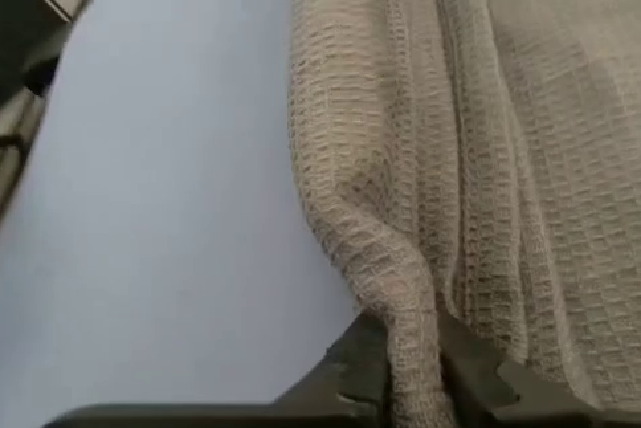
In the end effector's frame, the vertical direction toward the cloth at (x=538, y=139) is up.
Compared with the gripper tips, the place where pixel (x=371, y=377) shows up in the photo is lower.
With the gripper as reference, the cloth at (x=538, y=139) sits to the right.
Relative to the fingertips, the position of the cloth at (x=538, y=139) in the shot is higher.
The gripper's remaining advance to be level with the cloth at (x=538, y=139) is 4.1 cm.
